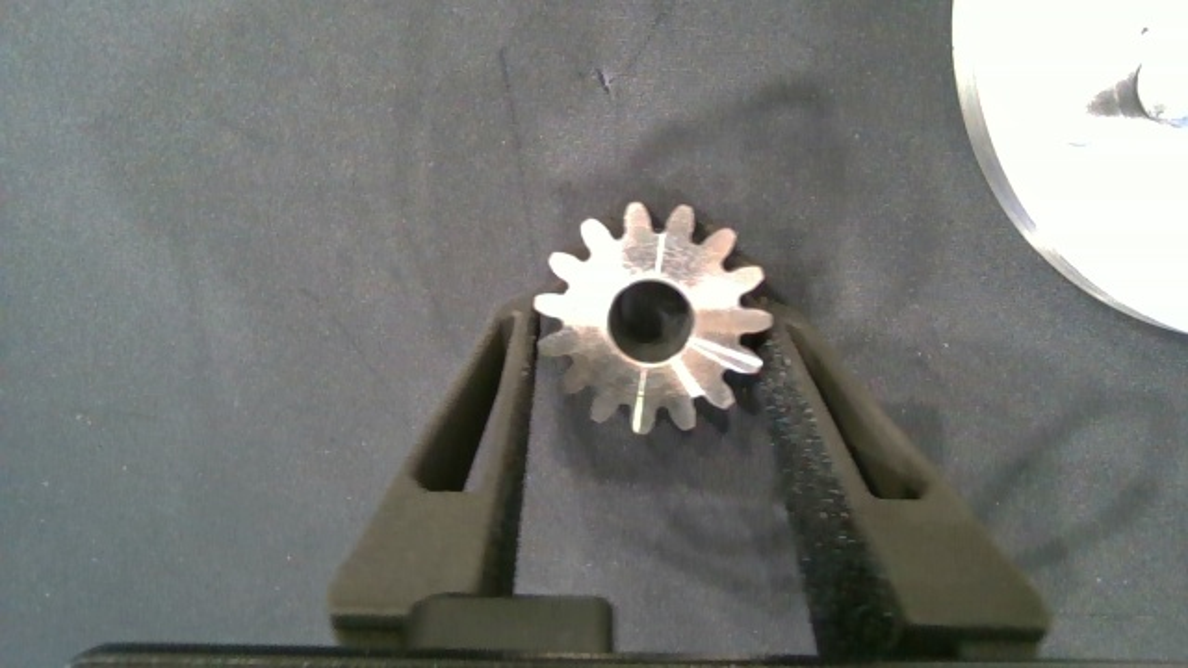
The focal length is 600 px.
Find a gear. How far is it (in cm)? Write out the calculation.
Position in the image: (682, 344)
Opposite edges: (582, 389), (734, 237)
Apparent span = sqrt((734 - 582)**2 + (389 - 237)**2) = 215 px
Physical span ~ 4.1 cm
Distance = focal length * physical span / apparent span = 600 * 4.1 / 215 = 11.4 cm
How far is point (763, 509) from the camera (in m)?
0.139
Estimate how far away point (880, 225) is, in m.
0.125
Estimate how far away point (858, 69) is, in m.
0.119
